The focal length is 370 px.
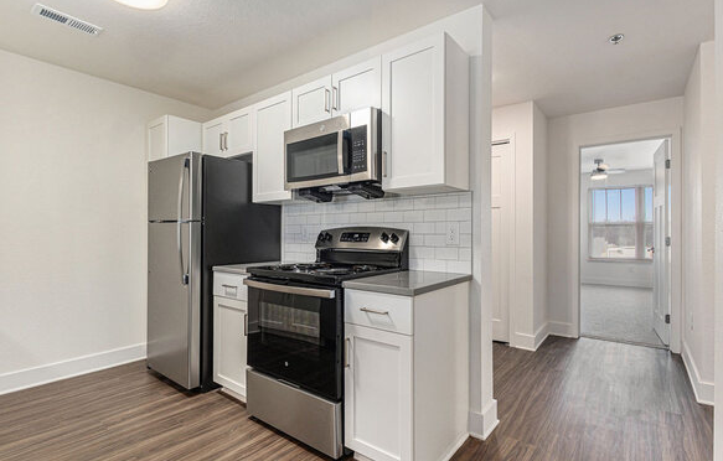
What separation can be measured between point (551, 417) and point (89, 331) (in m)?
3.76

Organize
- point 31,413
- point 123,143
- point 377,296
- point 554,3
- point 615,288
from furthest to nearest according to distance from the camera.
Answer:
point 615,288, point 123,143, point 31,413, point 554,3, point 377,296

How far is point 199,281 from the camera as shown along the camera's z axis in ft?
9.21

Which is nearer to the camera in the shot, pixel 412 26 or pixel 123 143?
pixel 412 26

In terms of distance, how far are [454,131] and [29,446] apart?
9.77 feet

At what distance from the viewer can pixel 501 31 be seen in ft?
8.14

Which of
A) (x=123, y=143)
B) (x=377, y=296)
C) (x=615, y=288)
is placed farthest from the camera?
(x=615, y=288)

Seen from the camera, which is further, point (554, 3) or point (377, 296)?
point (554, 3)

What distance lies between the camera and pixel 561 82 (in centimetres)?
326

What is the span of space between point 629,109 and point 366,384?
397cm

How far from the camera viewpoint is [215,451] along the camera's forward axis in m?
2.03

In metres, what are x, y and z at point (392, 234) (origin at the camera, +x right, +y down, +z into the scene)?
(0.21, 0.03, 2.49)

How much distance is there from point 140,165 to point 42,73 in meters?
0.97

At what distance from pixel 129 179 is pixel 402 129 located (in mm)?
2868

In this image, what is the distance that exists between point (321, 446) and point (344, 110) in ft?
6.42

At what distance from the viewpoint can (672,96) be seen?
3508 millimetres

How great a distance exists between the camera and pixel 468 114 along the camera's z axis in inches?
86.2

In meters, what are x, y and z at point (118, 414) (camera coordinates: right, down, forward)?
(-1.60, 1.22, 2.48)

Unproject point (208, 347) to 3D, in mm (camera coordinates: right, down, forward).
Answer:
(-1162, 897, 2857)

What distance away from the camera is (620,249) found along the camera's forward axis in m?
8.02

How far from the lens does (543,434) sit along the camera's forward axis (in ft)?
7.02

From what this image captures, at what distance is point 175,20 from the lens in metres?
2.46

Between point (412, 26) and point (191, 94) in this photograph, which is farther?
point (191, 94)
